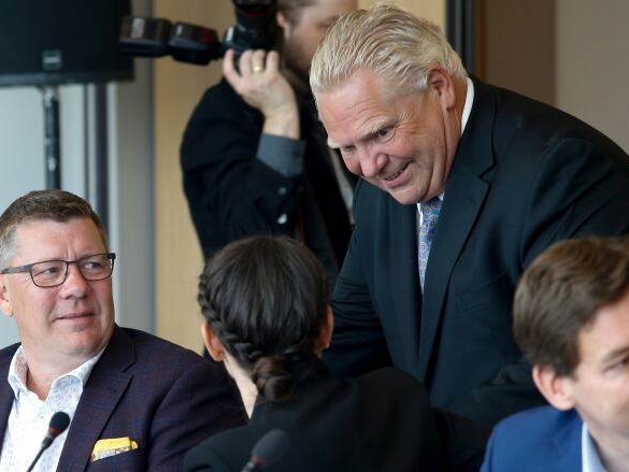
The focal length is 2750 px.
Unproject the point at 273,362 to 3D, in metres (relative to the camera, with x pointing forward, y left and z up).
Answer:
(3.78, 0.06, -0.17)

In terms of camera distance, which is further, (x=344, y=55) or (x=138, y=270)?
(x=138, y=270)

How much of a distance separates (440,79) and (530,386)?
0.64m

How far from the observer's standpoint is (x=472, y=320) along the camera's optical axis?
4571mm

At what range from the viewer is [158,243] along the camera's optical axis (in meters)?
10.4

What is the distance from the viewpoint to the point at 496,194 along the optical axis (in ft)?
14.9

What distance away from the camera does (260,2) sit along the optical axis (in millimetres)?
7379

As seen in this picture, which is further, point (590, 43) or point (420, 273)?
point (590, 43)

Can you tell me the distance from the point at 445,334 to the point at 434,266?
0.12 m

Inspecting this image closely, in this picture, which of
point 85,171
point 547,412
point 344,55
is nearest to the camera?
point 547,412

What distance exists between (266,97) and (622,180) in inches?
119

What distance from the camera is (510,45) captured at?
26.9 feet

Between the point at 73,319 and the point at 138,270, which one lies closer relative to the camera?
the point at 73,319

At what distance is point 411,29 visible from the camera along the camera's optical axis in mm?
4567

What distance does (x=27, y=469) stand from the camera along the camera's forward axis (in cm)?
455

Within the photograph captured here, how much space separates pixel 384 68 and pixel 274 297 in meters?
0.78

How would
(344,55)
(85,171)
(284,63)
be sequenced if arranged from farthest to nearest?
(85,171) → (284,63) → (344,55)

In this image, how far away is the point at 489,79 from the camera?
8150 millimetres

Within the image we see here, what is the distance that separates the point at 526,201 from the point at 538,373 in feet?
2.90

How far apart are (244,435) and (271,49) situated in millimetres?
3905

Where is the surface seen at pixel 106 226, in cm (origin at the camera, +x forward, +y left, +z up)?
(1033, 78, 4)

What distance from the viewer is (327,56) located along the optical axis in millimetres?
4582

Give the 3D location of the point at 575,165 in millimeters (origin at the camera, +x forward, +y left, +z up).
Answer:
(4419, -420, 114)
